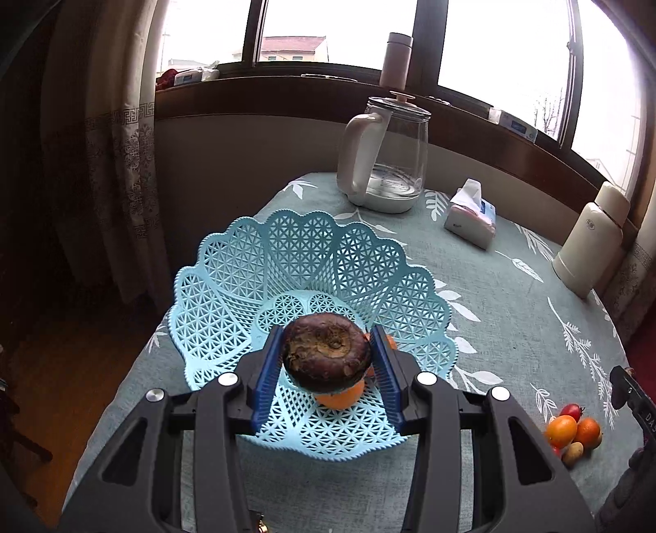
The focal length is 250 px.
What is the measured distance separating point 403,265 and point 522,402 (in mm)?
202

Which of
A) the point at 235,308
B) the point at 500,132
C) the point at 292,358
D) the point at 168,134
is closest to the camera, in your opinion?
the point at 292,358

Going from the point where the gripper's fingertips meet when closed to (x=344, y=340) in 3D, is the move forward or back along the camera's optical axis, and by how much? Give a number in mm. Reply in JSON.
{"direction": "back", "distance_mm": 21}

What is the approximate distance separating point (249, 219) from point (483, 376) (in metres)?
0.274

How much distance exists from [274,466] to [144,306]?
122.6 cm

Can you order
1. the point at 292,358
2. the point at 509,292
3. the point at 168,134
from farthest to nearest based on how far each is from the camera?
the point at 168,134
the point at 509,292
the point at 292,358

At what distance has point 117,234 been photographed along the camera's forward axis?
0.762m

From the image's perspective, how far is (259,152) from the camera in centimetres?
64.6

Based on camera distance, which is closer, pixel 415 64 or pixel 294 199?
pixel 294 199

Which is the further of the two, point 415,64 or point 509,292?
point 415,64

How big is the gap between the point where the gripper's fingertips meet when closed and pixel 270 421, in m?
0.071

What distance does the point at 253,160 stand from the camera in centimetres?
66.4

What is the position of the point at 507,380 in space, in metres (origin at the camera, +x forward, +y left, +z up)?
(0.195, -0.192, -0.118)

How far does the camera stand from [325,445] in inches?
4.68

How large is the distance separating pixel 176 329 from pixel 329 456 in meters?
0.115

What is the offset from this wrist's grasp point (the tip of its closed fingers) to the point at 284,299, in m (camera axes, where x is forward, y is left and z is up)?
(0.104, 0.038, 0.005)

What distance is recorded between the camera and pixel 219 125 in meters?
0.614

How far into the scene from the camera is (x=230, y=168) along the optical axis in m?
0.690

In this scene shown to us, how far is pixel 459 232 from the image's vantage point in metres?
0.397

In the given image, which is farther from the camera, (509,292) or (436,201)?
(436,201)

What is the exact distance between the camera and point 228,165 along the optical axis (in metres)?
0.685

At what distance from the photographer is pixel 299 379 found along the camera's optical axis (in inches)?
3.92

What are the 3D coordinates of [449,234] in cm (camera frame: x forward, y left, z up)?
(39.3, -21.2, 5.8)

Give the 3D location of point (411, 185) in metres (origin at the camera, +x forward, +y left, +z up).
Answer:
(0.415, -0.153, 0.148)

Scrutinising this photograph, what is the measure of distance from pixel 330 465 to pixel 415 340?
0.407 ft

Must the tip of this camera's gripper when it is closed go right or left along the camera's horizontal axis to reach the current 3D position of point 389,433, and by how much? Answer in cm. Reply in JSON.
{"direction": "right", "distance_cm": 3.9}

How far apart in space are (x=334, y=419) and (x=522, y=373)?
0.222 metres
